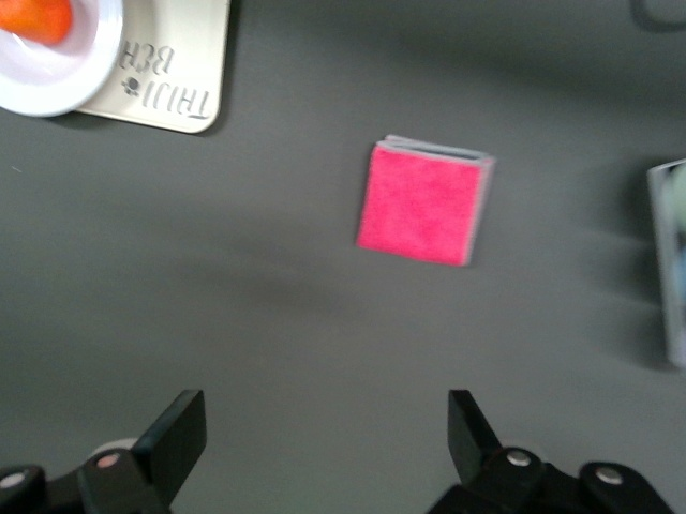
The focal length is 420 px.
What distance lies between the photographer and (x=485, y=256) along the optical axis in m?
0.460

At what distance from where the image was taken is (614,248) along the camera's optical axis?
0.443m

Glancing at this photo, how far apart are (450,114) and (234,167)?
0.244 m

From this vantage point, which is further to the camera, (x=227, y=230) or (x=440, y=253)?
(x=227, y=230)

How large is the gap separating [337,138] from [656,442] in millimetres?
513

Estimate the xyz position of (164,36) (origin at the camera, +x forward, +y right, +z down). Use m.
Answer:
(0.448, -0.198, -0.241)

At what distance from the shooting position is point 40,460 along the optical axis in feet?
1.969

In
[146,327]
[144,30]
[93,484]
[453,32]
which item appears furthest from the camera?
[146,327]

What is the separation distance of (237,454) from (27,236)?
394 millimetres

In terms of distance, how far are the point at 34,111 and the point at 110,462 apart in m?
0.513

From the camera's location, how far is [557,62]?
0.408 m

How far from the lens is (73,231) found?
0.514 metres

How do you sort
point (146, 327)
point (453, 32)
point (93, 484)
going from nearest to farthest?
1. point (93, 484)
2. point (453, 32)
3. point (146, 327)

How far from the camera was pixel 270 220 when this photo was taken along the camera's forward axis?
48.0cm

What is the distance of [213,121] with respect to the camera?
46.0 centimetres

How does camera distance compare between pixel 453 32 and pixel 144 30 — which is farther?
pixel 144 30

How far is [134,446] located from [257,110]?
1.316ft

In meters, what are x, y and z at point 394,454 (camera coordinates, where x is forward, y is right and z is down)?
(0.529, 0.062, 0.252)

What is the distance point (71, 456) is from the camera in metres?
0.592

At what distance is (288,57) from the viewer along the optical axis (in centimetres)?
43.7

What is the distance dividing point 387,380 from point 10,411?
1.772 feet

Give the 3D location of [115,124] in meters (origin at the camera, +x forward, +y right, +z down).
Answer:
(0.477, -0.269, -0.155)
